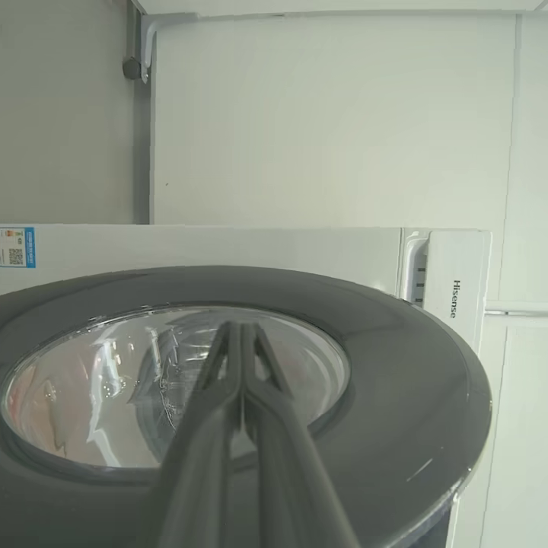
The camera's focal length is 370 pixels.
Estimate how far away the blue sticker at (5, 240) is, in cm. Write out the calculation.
Physical size ~ 6.7 cm
Endpoints: (5, 267), (6, 226)
Apparent size = sqrt((6 - 5)**2 + (267 - 226)**2) = 41 px
Depth = focal length * physical size / apparent size = 370 * 6.7 / 41 = 60.5 cm
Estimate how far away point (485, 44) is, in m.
0.904
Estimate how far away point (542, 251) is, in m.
0.919
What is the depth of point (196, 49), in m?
1.050
